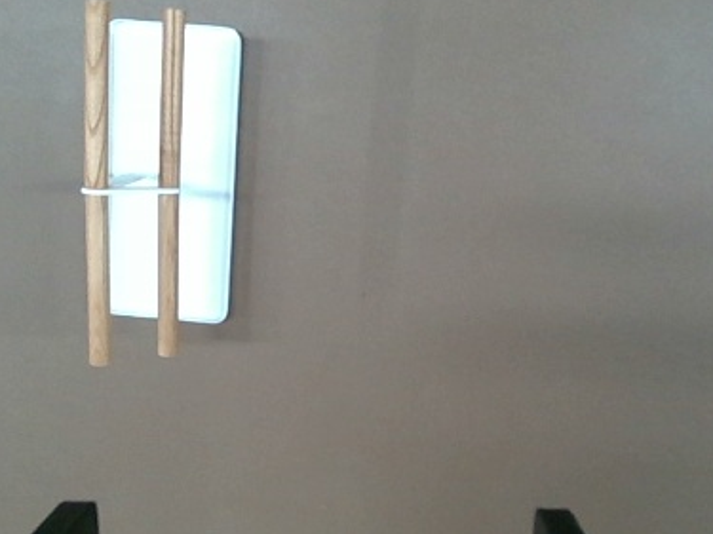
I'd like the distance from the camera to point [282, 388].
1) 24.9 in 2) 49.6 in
1
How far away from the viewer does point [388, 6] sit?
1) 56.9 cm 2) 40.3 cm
1
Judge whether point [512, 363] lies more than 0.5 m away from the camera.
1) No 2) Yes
2
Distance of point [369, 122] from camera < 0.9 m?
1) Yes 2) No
1
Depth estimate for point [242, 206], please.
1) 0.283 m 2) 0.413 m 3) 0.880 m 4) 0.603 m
4
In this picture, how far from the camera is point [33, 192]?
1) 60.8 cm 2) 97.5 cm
1
